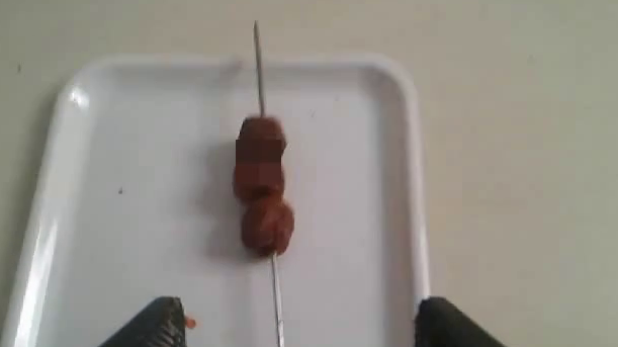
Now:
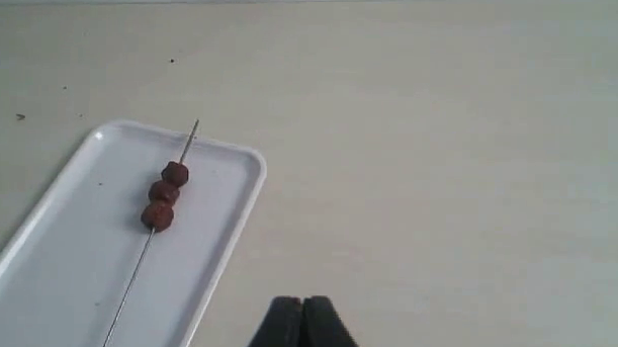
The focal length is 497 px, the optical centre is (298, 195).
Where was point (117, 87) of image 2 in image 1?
[62, 3]
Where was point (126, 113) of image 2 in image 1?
[104, 46]
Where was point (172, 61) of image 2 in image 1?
out of view
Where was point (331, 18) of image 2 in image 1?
out of view
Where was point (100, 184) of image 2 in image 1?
[123, 188]
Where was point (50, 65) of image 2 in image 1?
out of view
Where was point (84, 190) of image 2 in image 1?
[98, 208]
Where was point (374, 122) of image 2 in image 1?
out of view
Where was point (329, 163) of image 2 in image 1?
[503, 48]
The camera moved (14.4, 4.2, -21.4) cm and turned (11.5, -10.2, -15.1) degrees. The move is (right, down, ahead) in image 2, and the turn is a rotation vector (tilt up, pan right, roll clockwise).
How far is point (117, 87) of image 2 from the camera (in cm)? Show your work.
Same point in image 1: (62, 3)
Lens distortion: small
Corrected for the turn = (62, 3) rotated by (-11.5, 10.2, 15.1) degrees = (211, 80)
Parallax in x = 211 - 117 = 94 px
Pixels from centre = 211 - 298 = -87 px
Depth = (focal length · move right - pixels from centre · move ahead) / parallax = (497 · 14.4 - (-87) · (-21.4)) / 94 = (7156.8 - 1861.8) / 94 = 5295 / 94 = 56.3 cm
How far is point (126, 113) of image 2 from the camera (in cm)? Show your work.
Same point in image 1: (104, 46)
Lens distortion: small
Corrected for the turn = (104, 46) rotated by (-11.5, 10.2, 15.1) degrees = (234, 123)
Parallax in x = 234 - 126 = 108 px
Pixels from centre = 234 - 298 = -64 px
Depth = (focal length · move right - pixels from centre · move ahead) / parallax = (497 · 14.4 - (-64) · (-21.4)) / 108 = (7156.8 - 1369.6) / 108 = 5787.2 / 108 = 53.6 cm
